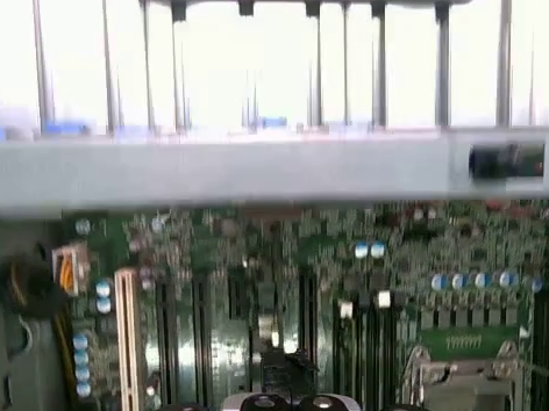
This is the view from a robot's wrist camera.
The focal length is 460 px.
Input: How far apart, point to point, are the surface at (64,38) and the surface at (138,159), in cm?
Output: approximately 20.1cm
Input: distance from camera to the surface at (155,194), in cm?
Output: approximately 10.8cm
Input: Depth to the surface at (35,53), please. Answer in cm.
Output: approximately 26.4cm
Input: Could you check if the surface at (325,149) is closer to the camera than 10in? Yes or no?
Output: yes
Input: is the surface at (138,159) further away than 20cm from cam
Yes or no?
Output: no
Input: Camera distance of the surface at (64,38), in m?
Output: approximately 0.265m
